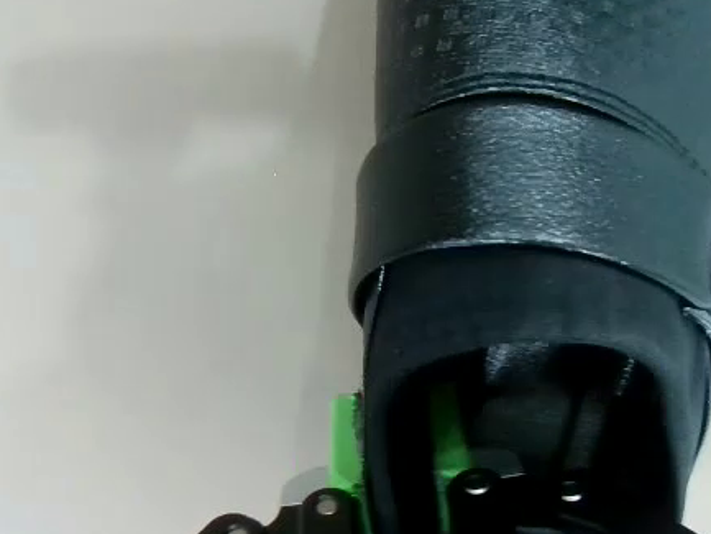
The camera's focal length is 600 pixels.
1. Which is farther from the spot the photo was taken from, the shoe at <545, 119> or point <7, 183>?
point <7, 183>
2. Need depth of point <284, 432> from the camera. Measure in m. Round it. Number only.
0.19
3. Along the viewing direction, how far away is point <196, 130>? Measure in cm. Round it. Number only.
15
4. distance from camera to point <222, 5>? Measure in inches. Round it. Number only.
6
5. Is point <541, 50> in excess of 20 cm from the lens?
nope
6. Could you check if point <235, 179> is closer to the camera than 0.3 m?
yep
